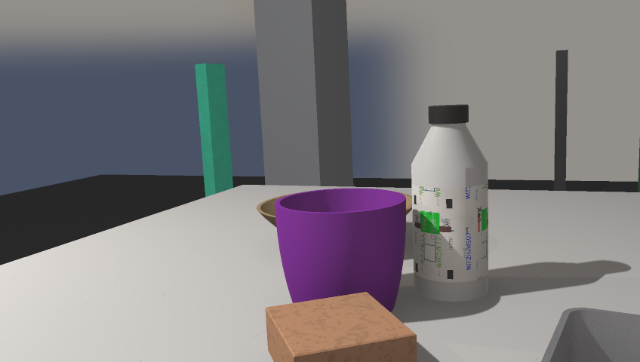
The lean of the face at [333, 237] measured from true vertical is 2 degrees.
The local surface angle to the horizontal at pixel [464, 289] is 90 degrees.
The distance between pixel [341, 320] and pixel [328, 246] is 0.061 metres.
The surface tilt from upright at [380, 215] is 1 degree.
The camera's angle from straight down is 81 degrees.
